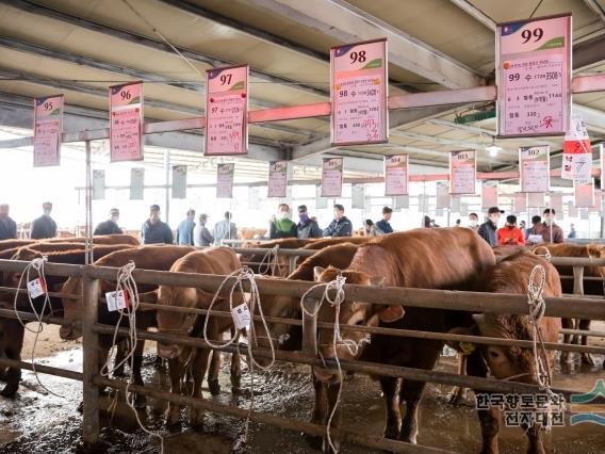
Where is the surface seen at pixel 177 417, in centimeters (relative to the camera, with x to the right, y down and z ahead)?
(-113, 171, 436)

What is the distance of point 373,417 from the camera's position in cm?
469

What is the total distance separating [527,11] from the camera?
6.87 metres

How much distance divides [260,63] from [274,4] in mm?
3051

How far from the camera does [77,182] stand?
24360 millimetres

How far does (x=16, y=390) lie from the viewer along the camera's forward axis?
5.30 metres

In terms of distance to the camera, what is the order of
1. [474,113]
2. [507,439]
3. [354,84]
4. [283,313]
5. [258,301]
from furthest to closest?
1. [474,113]
2. [354,84]
3. [283,313]
4. [507,439]
5. [258,301]

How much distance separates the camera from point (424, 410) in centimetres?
482

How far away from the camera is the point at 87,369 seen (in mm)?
3775

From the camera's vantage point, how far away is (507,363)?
3.00m

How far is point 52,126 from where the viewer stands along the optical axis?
8044mm

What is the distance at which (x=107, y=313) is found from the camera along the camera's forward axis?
17.5 feet

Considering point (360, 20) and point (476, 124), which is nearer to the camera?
point (360, 20)

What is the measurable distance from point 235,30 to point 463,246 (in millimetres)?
4788

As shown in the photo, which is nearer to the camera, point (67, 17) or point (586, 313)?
point (586, 313)

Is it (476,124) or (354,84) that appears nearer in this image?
(354,84)

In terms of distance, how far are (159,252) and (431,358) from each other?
11.3ft

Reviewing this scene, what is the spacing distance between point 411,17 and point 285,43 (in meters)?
2.05

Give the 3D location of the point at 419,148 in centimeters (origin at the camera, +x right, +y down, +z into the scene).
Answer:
(409, -274, 1669)

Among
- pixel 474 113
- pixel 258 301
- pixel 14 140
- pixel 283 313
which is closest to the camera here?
pixel 258 301

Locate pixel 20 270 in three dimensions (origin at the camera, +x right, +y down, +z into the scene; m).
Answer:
(-2.52, 0.39, 4.36)

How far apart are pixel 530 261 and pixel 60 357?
6.37 meters

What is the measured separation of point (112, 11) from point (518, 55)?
17.6ft
